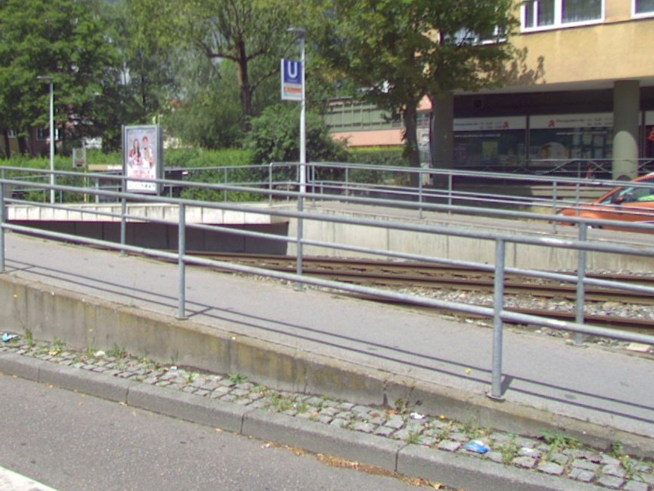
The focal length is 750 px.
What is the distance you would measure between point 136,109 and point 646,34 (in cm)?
4637

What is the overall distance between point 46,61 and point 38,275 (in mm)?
43184

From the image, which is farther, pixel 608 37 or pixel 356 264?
pixel 608 37

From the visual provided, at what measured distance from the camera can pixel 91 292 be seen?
6.37 meters

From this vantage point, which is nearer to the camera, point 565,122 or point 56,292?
point 56,292

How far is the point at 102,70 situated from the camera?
1870 inches

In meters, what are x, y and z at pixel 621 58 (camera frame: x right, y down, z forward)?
(8.78, -5.63, 24.90)

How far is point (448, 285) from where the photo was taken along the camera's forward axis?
11606 mm

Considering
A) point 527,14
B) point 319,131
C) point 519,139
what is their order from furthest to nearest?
point 519,139 > point 319,131 > point 527,14

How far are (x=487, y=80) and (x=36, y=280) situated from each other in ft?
67.3

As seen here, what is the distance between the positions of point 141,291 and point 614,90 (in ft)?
84.5

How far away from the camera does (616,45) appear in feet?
81.8

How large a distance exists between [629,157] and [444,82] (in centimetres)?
629

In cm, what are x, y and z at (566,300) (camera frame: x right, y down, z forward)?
(301, 66, 1069)

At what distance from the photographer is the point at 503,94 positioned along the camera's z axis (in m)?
29.7

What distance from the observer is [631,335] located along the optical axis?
8418 mm

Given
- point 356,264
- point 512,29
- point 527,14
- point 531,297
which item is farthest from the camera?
point 527,14

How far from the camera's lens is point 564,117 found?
29422 millimetres

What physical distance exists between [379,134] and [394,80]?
130 feet

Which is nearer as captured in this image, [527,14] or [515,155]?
[527,14]

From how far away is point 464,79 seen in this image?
24.5 m

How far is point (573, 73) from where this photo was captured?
25.6 metres

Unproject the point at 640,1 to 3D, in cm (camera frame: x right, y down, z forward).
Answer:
(939, -734, 2497)
